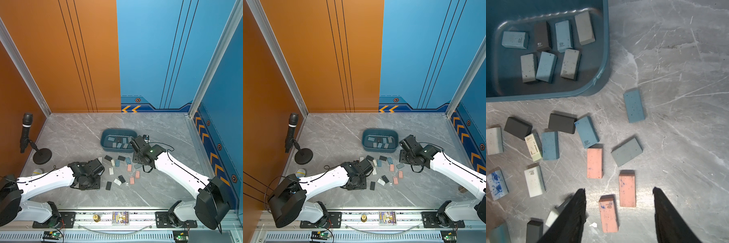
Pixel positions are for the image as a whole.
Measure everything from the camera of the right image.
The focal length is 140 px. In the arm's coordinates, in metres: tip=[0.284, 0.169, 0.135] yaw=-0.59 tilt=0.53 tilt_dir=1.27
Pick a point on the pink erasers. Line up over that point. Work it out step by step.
Pink erasers: pixel (594, 163)
Where the gripper would land: (632, 158)
Gap right in the image ≈ -0.061 m
Gap up in the image ≈ -0.010 m
Image right, in the arm's axes = (cos(yaw), sin(yaw)) = (cos(-0.59), sin(-0.59)) = (0.831, -0.556)
Image up, in the arm's axes = (-sin(yaw), cos(yaw)) = (0.556, 0.831)
Move = gap right × image right + gap up × image up = -0.061 × (0.831, -0.556) + (-0.010) × (0.556, 0.831) = (-0.056, 0.026) m
New position = tip + move = (0.284, 0.169) + (-0.056, 0.026) = (0.228, 0.195) m
Length of the move = √((-0.056)² + 0.026²) = 0.062 m
Already lined up (within 0.02 m)? 0.062 ≥ 0.02, so no
